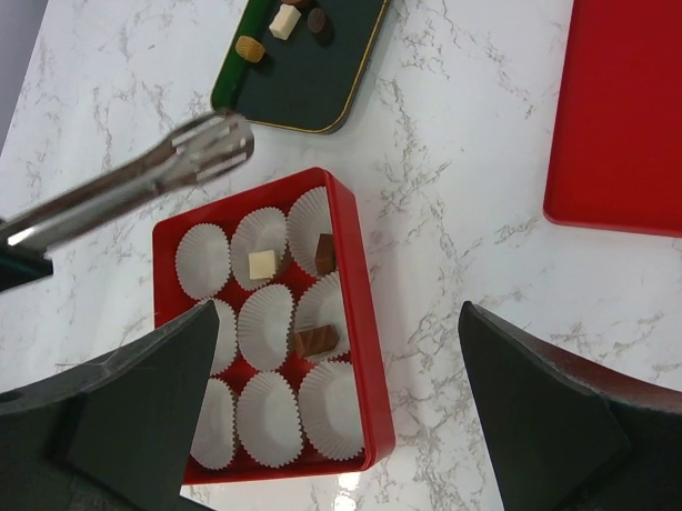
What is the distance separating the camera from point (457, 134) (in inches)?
15.77

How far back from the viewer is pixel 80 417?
73mm

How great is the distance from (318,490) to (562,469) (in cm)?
35.0

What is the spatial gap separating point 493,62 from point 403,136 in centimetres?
10.5

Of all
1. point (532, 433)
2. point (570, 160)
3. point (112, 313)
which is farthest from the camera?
point (112, 313)

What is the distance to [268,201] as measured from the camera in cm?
42.7

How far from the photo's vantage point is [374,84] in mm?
447

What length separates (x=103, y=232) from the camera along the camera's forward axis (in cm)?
56.3

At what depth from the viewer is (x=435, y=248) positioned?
1.267 ft

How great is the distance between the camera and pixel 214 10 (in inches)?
22.45

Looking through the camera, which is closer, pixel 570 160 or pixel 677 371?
pixel 677 371

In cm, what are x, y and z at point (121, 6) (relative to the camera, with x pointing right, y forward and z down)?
(-33.5, 65.7, -38.1)

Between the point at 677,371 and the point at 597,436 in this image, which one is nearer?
the point at 597,436

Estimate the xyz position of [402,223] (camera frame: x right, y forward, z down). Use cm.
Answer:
(5.7, 40.4, -2.9)

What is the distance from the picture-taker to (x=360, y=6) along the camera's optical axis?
0.471 m

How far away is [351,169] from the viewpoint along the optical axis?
1.433 ft

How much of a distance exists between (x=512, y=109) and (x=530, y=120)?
0.063 ft

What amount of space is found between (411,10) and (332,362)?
364 mm

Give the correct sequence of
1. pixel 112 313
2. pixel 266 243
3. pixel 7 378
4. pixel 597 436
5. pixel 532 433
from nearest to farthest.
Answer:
pixel 597 436 < pixel 532 433 < pixel 266 243 < pixel 112 313 < pixel 7 378

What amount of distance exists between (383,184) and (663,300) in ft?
0.795

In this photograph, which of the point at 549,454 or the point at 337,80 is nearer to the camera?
the point at 549,454

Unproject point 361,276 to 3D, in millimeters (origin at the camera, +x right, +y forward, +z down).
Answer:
(18, 378, 18)

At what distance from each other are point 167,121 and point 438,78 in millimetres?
349
